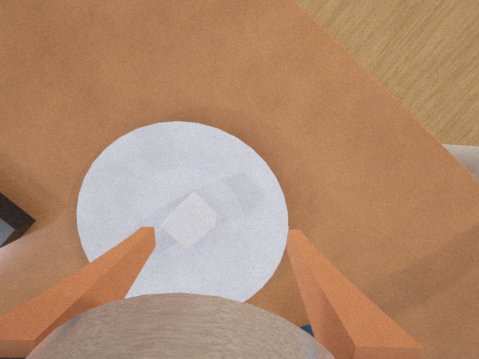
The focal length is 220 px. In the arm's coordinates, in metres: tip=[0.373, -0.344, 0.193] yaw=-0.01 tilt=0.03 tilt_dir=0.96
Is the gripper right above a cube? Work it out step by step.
Cube: at (190, 221)
Going straight down, the gripper lands at: (228, 183)
Gap right in the image ≈ -0.040 m
Gap up in the image ≈ -0.032 m
Image right, in the arm's axes = (cos(yaw), sin(yaw)) = (cos(-0.01), sin(-0.01)) = (1.000, -0.010)
Image up, in the arm's axes = (-sin(yaw), cos(yaw)) = (0.010, 1.000)
Move = gap right * image right + gap up * image up = -0.040 * (1.000, -0.010) + (-0.032) * (0.010, 1.000) = (-0.040, -0.032) m
Target = tip + move = (0.373, -0.344) + (-0.040, -0.032) = (0.333, -0.376) m
Distance to move = sqrt((-0.040)^2 + (-0.032)^2) = 0.051 m
Lined up (within 0.02 m)? 0.051 >= 0.02, so no
